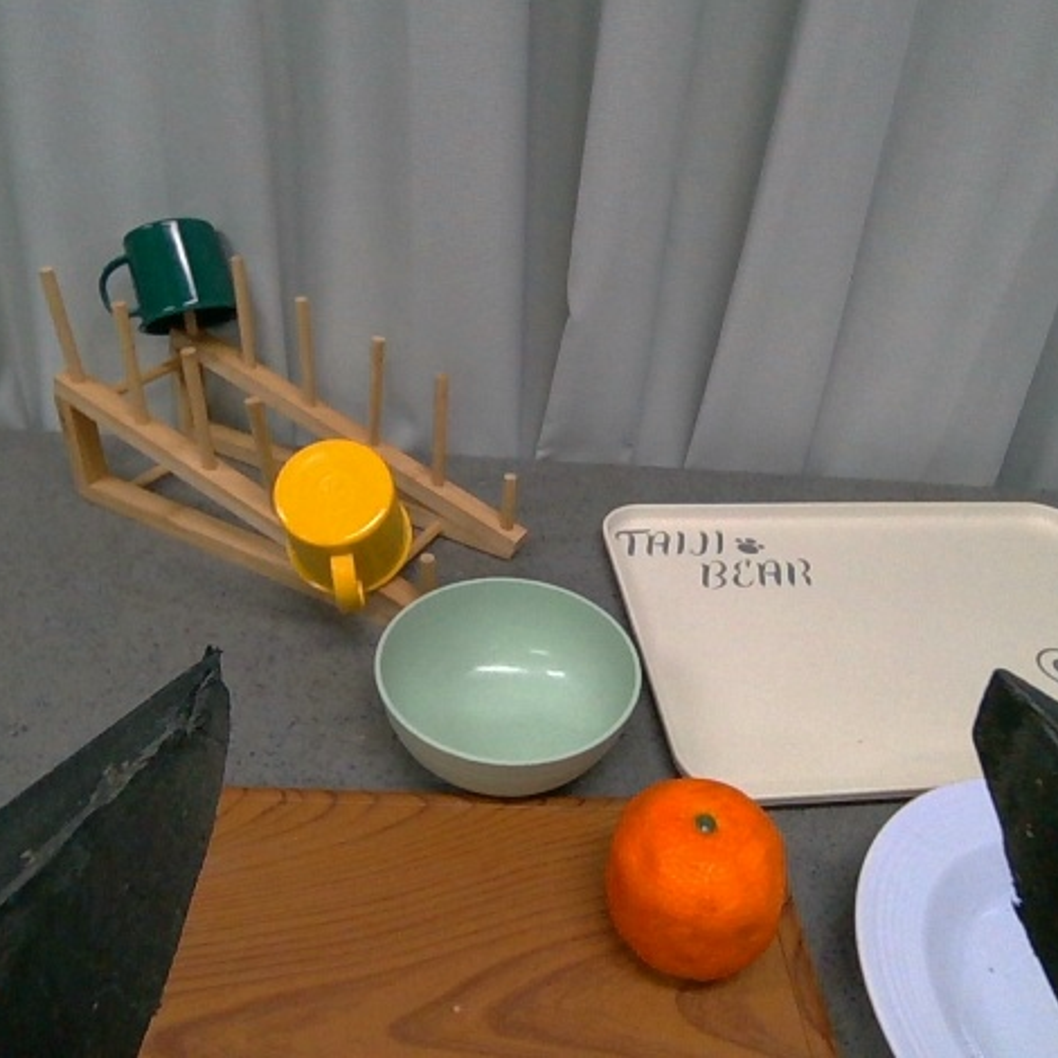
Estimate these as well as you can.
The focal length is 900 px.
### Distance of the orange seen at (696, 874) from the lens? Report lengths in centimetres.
The depth is 34.1 cm.

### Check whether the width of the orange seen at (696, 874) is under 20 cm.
yes

